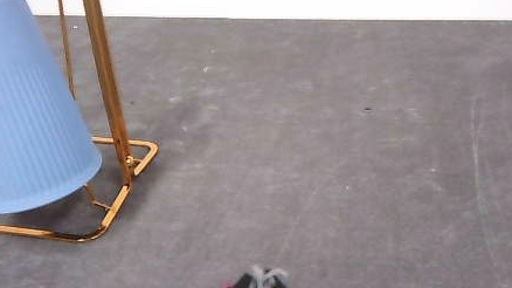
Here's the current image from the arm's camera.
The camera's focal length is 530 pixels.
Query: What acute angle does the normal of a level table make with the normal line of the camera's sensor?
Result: 61°
